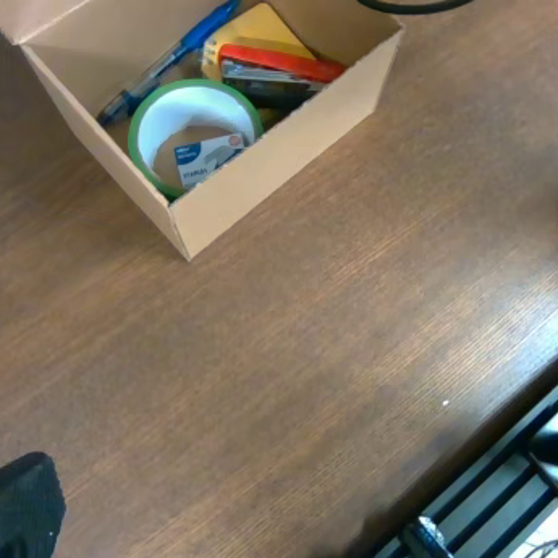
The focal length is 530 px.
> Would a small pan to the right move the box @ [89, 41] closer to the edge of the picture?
Yes
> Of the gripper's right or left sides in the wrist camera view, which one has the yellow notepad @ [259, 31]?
Left
